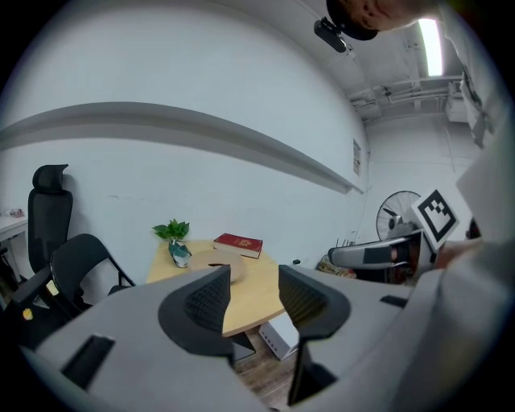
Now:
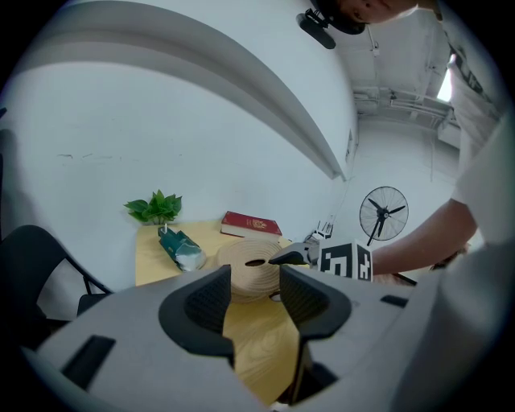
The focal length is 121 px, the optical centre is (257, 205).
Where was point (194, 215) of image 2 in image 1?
[200, 235]
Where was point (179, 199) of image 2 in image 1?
[187, 224]
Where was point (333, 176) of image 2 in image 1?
[346, 191]
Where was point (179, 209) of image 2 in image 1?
[187, 231]
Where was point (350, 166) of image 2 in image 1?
[364, 176]
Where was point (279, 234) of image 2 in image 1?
[258, 251]
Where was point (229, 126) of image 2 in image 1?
[218, 171]
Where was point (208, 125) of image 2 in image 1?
[202, 173]
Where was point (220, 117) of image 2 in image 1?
[211, 166]
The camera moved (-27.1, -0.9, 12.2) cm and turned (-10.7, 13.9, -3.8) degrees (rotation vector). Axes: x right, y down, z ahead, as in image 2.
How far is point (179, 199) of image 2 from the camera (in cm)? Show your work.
Match in image 1: (187, 224)
Lens distortion: too large to triangulate
Depth ≈ 46.1 cm
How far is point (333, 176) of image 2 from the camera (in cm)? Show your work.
Match in image 1: (346, 191)
Lens distortion: too large to triangulate
Depth ≈ 187.5 cm
